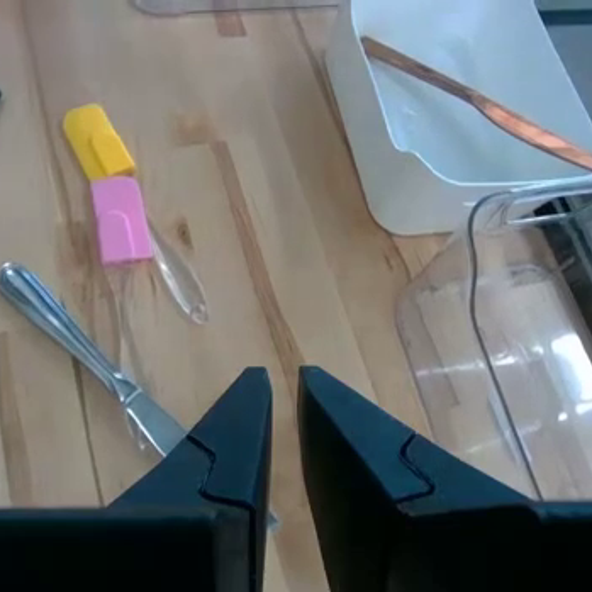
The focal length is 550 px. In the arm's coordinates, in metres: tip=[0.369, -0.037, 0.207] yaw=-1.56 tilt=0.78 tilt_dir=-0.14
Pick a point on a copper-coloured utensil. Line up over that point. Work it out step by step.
Copper-coloured utensil: at (489, 104)
Spot straight below the gripper: (199, 487)
Error right in the picture ≈ 0.193 m
Error up in the picture ≈ 0.257 m
Picture right, in the arm's axes = (cos(yaw), sin(yaw)) = (cos(-1.56), sin(-1.56)) = (0.011, -1.000)
Picture up, in the arm's axes = (-sin(yaw), cos(yaw)) = (1.000, 0.011)
Move = error right × picture right + error up × picture up = 0.193 × (0.011, -1.000) + 0.257 × (1.000, 0.011) = (0.259, -0.190) m
New position = tip + move = (0.369, -0.037) + (0.259, -0.190) = (0.628, -0.227) m
Length of the move = √(0.259² + (-0.190)²) = 0.321 m
Lined up to begin with (within 0.02 m)? 0.321 ≥ 0.02, so no
